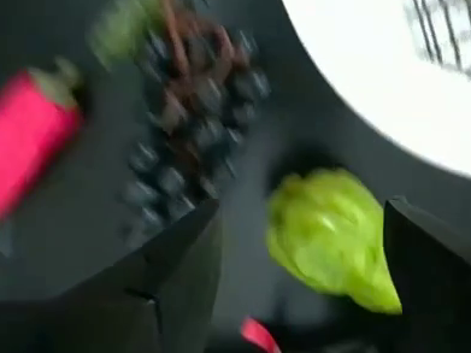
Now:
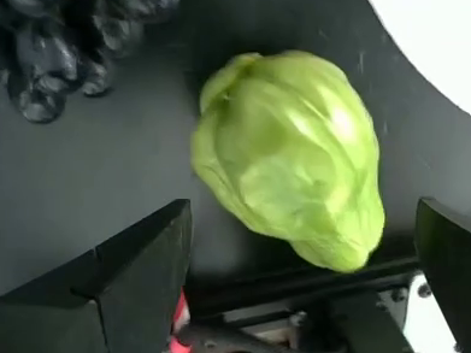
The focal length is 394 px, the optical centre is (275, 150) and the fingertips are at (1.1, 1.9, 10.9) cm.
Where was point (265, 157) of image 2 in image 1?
[306, 243]
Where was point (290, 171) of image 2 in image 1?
[323, 250]
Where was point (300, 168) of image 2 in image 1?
[328, 247]
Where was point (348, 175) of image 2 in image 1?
[362, 244]
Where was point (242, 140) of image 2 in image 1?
[291, 235]
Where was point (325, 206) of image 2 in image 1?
[352, 268]
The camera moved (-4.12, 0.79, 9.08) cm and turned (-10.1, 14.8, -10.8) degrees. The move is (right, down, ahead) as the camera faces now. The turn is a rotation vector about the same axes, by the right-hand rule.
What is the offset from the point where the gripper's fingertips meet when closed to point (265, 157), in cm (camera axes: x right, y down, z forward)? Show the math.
Match in image 1: (306, 243)
Lens distortion: small
With the camera's turn undone = (306, 243) rotated by (10.1, -14.8, 10.8) degrees = (193, 167)
Disparity in x = 193 - 265 = -72 px
Pixels from centre = 193 - 275 = -82 px
Depth = (focal length · move right - pixels from centre · move ahead) / disparity = (394 · (-4.12) - (-82) · 9.08) / (-72) = (-1623.28 - (-744.56)) / (-72) = -878.72 / (-72) = 12.2 cm
Right of the camera = (x - centre x) · depth / focal length = (265 - 275) · 12.2 / 394 = -0.3 cm
Down from the camera = (y - centre y) · depth / focal length = (157 - 150) · 12.2 / 394 = 0.2 cm
Offset = (right, down, depth) - fingertips = (-0.3, 0.2, 12.2) - (1.1, 1.9, 10.9) = (-1.4, -1.7, 1.3) cm
Between the fingers? no
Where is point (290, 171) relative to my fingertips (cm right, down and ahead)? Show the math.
Match in image 1: (323, 250)
Lens distortion: small
With the camera's turn undone = (323, 250) rotated by (10.1, -14.8, 10.8) degrees = (208, 176)
Disparity in x = 208 - 290 = -82 px
Pixels from centre = 208 - 275 = -67 px
Depth = (focal length · move right - pixels from centre · move ahead) / disparity = (394 · (-4.12) - (-67) · 9.08) / (-82) = (-1623.28 - (-608.36)) / (-82) = -1014.92 / (-82) = 12.4 cm
Right of the camera = (x - centre x) · depth / focal length = (290 - 275) · 12.4 / 394 = 0.5 cm
Down from the camera = (y - centre y) · depth / focal length = (171 - 150) · 12.4 / 394 = 0.7 cm
Offset = (right, down, depth) - fingertips = (0.5, 0.7, 12.4) - (1.1, 1.9, 10.9) = (-0.6, -1.2, 1.5) cm
Between the fingers? no
